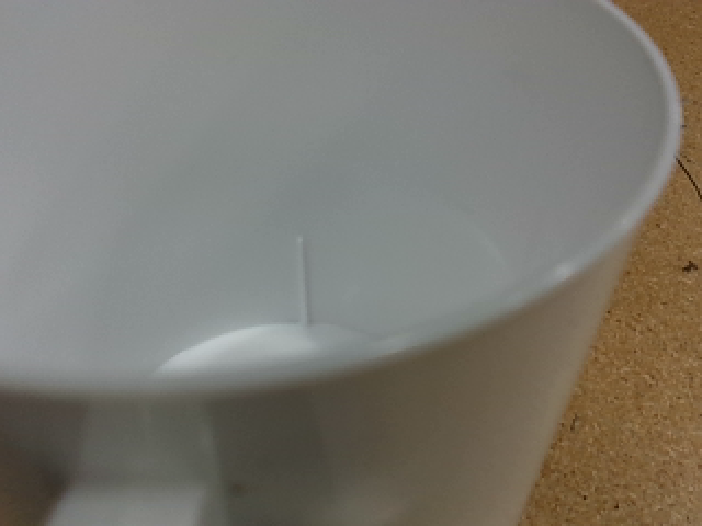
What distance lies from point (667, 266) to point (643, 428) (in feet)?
0.30

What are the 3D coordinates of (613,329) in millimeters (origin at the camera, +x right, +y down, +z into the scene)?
(102, 27, 274)

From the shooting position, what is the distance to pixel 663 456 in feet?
0.77

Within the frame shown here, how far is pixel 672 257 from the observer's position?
306 mm

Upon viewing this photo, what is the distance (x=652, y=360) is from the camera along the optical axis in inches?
10.39

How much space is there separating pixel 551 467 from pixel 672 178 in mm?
189

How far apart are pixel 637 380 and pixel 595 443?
0.118 feet

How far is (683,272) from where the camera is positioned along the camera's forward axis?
0.30 meters

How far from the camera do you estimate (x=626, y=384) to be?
25.5 cm

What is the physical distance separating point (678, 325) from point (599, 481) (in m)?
0.09

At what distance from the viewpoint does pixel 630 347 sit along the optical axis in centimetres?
26.8

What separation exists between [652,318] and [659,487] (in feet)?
0.25

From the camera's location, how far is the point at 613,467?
0.23 meters

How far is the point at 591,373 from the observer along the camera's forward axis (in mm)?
259

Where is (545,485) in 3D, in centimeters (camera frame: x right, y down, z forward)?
(6.1, 7.4, 22.5)

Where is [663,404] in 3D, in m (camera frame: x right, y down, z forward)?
(0.111, 0.052, 0.250)

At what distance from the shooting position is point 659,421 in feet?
0.80
